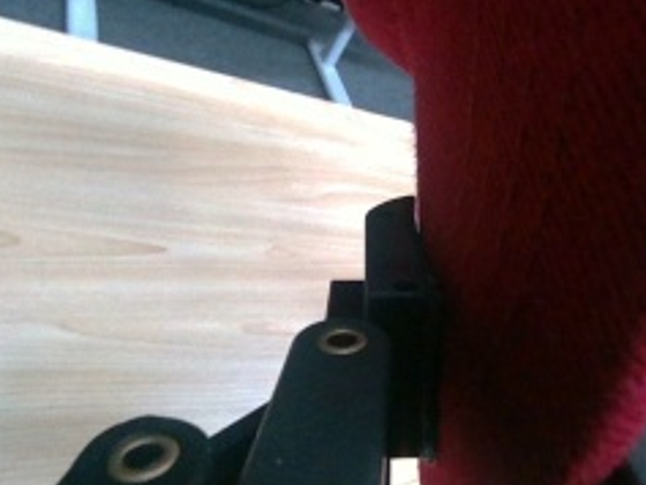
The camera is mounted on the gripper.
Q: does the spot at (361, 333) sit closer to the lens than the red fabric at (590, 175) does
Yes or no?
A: no
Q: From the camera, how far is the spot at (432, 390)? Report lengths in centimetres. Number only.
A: 8.7
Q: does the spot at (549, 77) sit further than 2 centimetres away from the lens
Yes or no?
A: yes
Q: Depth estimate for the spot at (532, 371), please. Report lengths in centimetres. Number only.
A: 6.3
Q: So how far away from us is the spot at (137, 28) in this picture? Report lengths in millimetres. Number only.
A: 1529
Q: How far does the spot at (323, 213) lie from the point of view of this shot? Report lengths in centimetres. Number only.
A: 42.5
